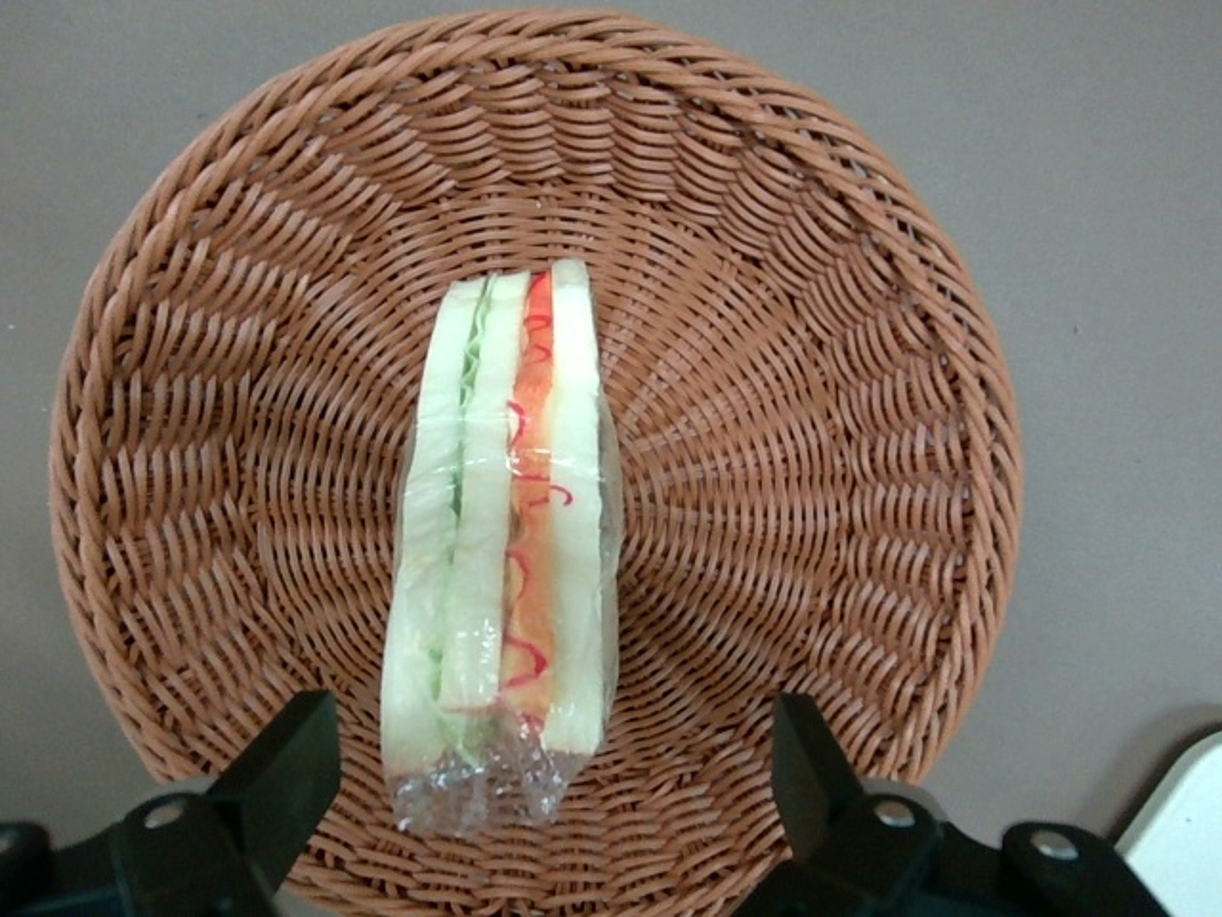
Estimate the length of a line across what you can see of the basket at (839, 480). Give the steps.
Physical size ≈ 28.9 cm
Opposite edges: (50, 463), (1020, 463)
Size in the image = 1020 − 50 = 970 px
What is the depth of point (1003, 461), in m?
0.218
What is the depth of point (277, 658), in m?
0.270
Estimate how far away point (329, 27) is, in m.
0.252
